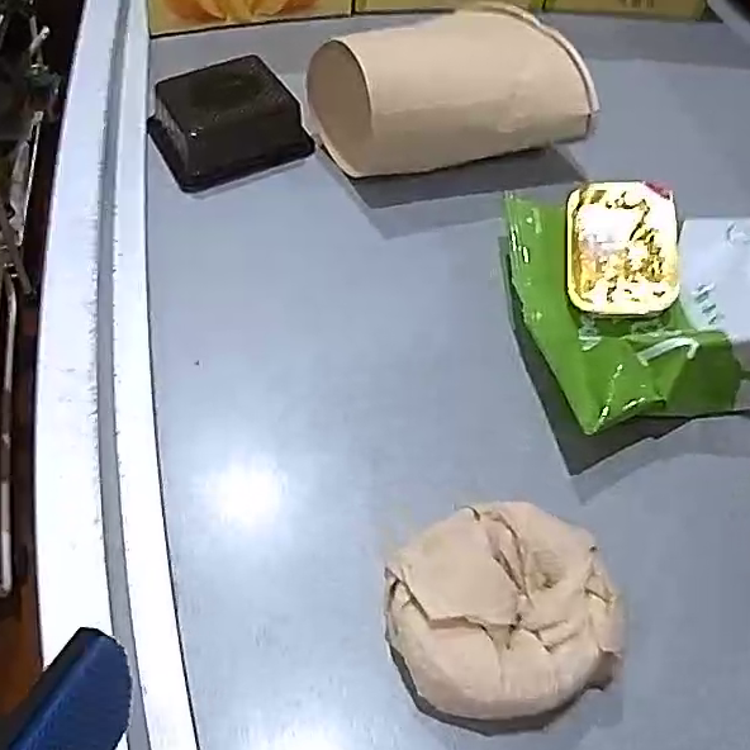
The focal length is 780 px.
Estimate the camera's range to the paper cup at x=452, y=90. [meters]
0.245 m
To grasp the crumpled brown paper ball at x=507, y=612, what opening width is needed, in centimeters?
5.3 cm
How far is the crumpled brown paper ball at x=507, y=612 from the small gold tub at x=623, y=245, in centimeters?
12.5 cm
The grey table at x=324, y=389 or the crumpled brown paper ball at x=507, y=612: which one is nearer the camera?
the crumpled brown paper ball
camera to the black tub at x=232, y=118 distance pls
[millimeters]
254 mm
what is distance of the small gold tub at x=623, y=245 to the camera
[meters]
0.234 m
